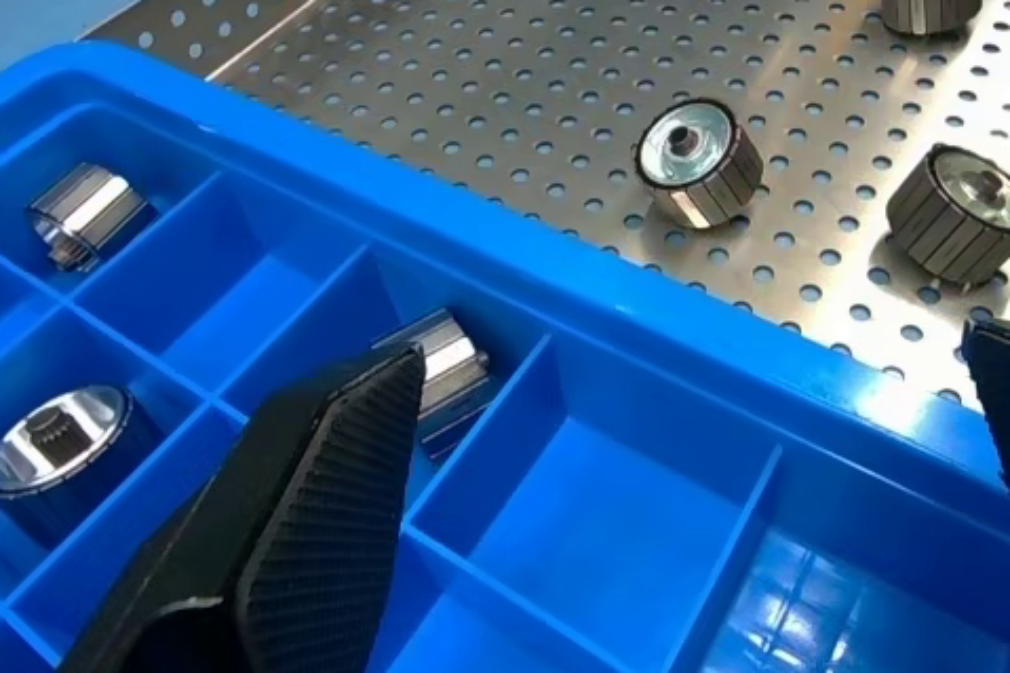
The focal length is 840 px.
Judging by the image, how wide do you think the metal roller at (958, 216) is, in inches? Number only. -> 1.5
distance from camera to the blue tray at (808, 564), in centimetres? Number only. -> 19.0
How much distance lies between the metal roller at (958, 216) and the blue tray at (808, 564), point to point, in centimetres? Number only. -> 11.2
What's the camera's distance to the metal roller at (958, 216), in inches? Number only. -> 9.6
